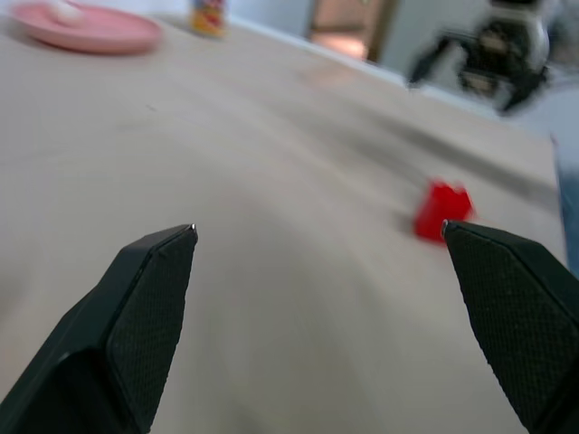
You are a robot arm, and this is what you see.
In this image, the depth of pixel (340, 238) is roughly 279 mm.
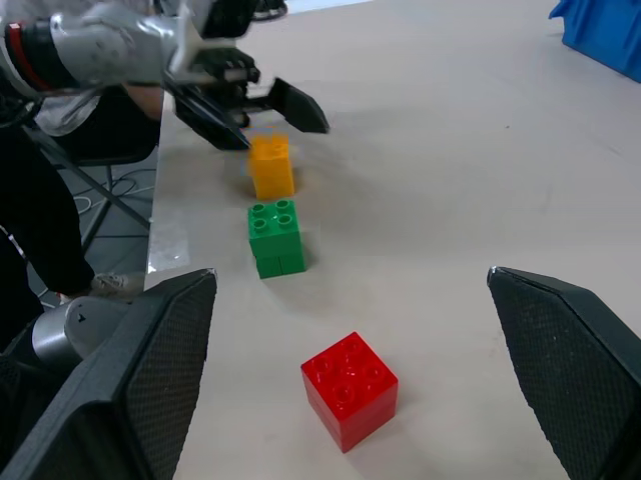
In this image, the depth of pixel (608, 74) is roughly 439 mm.
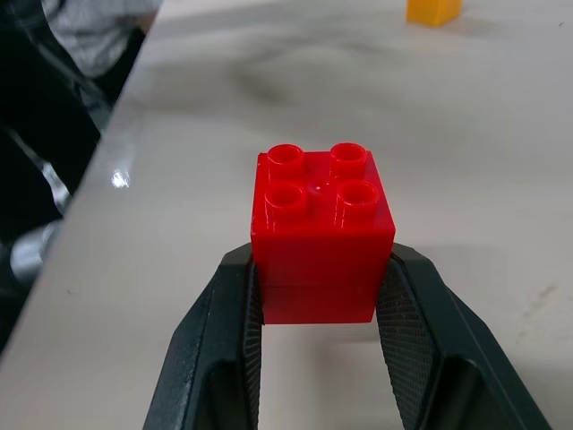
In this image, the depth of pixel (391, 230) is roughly 73 mm.
